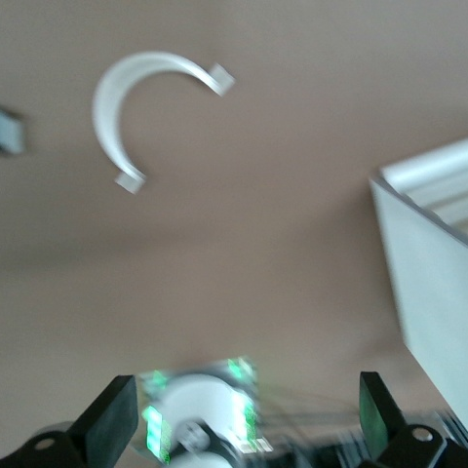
As shown by the wrist cam, the gripper reaches the white curved clip at (133, 68) in aim by moving up.
In the gripper's forward direction, the gap from the tips to the white curved clip at (133, 68) measures 30 centimetres.
To reach the white curved clip at (133, 68), the hand has to go left.
